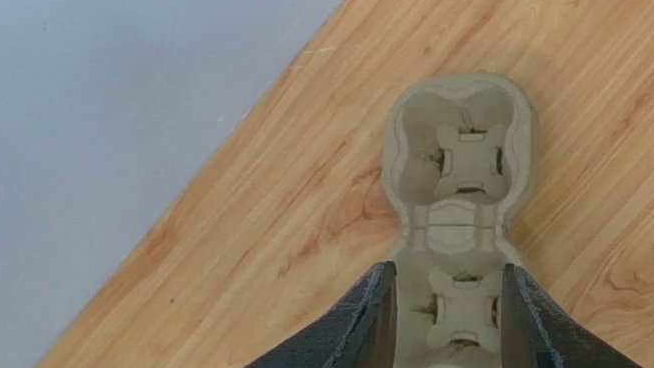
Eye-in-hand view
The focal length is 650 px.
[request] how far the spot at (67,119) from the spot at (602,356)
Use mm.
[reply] ~472 mm
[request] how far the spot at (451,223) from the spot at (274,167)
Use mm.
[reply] ~205 mm
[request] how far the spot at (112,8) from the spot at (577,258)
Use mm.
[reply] ~358 mm
